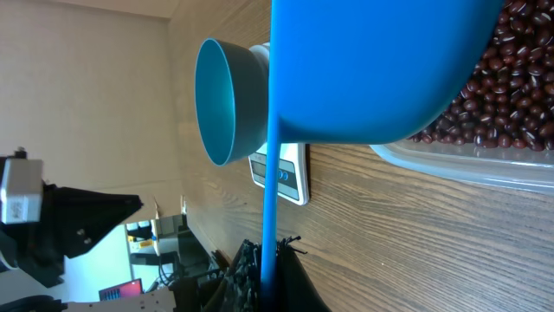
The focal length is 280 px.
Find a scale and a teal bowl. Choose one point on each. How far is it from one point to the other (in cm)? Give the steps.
Scale: pixel (293, 191), depth ≈ 38.9 cm
Teal bowl: pixel (231, 74), depth ≈ 30.3 cm
Offset in the image plane ≈ 15.5 cm
Depth offset = 38.9 − 30.3 = 8.6 cm
Distance = √(offset in the image plane² + depth offset²) = √(15.5² + 8.6²) = 17.7 cm
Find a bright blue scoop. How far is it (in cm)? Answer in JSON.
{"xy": [374, 61], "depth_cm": 6.5}
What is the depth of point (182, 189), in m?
1.082
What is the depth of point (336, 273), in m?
0.351
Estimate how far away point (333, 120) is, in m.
0.069
